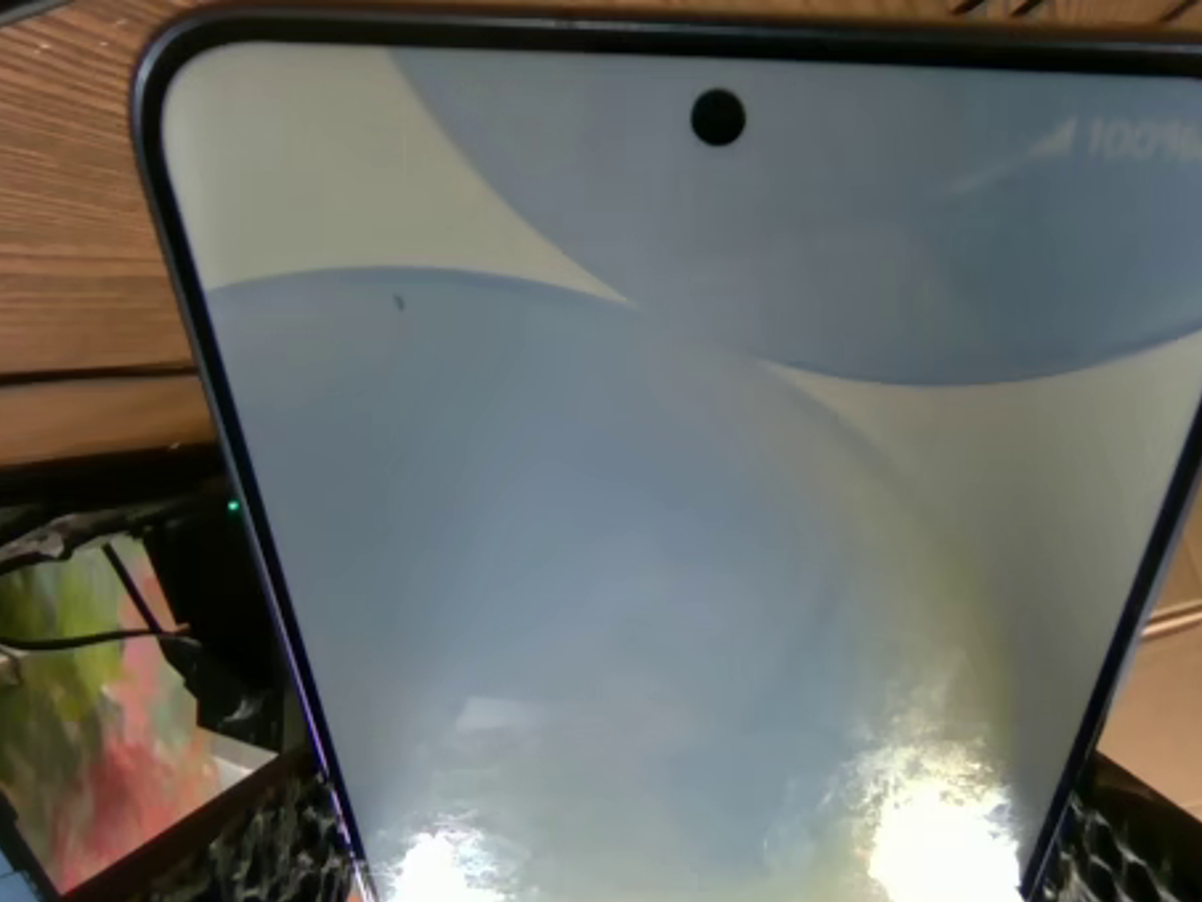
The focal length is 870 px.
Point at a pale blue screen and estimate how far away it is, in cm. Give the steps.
Position in the image: (712, 505)
Edge pixels: (237, 477), (1187, 504)
Size in the image = √((1187 − 237)² + (504 − 477)²) = 950 px
Actual size ≈ 7.7 cm
Depth = focal length × actual size / size in the image = 870 × 7.7 / 950 = 7.1 cm
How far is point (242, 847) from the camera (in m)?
0.072
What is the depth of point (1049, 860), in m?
0.090
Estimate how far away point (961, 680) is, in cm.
7.9
